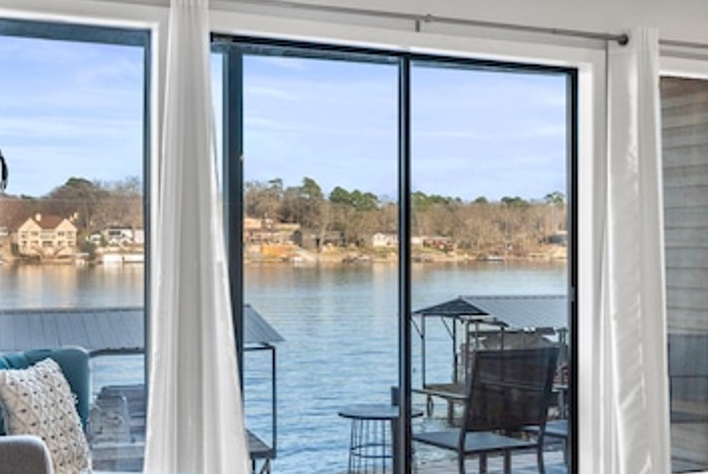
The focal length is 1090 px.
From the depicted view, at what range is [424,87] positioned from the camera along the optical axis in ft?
15.8

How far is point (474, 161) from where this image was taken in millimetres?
4936

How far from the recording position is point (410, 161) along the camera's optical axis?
4759 millimetres

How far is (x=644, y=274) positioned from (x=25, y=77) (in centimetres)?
280

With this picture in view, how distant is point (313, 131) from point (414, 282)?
2.63ft

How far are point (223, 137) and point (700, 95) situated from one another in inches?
98.9

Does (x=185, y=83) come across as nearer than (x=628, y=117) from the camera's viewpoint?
Yes

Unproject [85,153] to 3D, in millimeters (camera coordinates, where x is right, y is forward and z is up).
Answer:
(-1036, 4226, 320)

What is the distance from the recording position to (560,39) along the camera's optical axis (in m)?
4.97

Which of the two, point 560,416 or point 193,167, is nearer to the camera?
point 193,167

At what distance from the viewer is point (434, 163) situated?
4839 millimetres

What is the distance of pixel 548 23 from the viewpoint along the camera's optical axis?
4944 millimetres

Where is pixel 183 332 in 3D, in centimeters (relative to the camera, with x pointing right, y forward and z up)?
(-64, 407, -36)

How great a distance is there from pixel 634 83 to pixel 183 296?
7.56 feet

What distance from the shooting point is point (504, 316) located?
498 cm

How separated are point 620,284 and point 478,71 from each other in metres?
1.17

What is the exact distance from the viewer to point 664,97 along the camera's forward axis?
5364 mm

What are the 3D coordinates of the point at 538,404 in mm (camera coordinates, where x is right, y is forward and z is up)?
(862, 5038, -782)

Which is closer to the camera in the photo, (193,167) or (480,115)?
(193,167)

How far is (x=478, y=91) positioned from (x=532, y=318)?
42.5 inches

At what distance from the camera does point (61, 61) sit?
4186 mm
